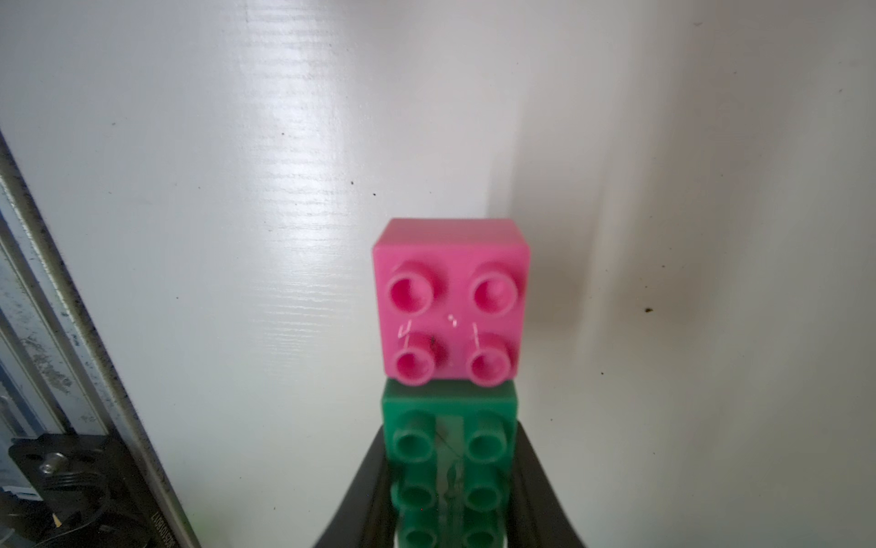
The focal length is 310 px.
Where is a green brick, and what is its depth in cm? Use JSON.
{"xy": [448, 421], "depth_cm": 7.4}
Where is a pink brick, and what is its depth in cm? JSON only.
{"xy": [451, 267], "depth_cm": 6.8}
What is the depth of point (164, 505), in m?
0.260
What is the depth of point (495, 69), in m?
0.131
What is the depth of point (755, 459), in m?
0.235
